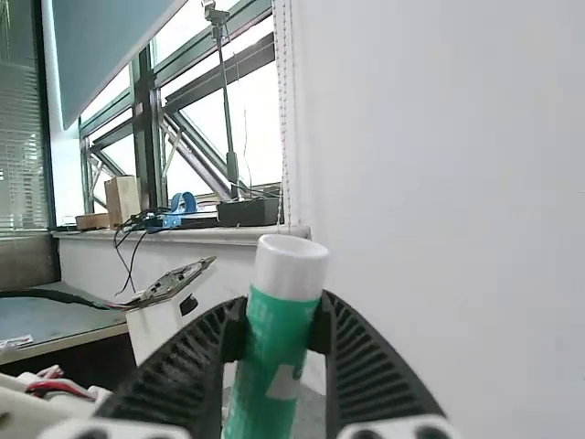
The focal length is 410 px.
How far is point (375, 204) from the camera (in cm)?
55.4
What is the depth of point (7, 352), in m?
1.041
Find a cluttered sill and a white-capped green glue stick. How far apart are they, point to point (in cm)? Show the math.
Cluttered sill: at (218, 235), depth: about 83.3 cm
White-capped green glue stick: at (271, 342), depth: about 11.8 cm
Gap in the image plane: about 16.0 cm
Depth gap = 83.3 - 11.8 = 71.5 cm
Total distance = sqrt(gap in the image plane^2 + depth gap^2) = sqrt(16.0^2 + 71.5^2) = 73.3 cm
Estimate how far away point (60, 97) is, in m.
1.914
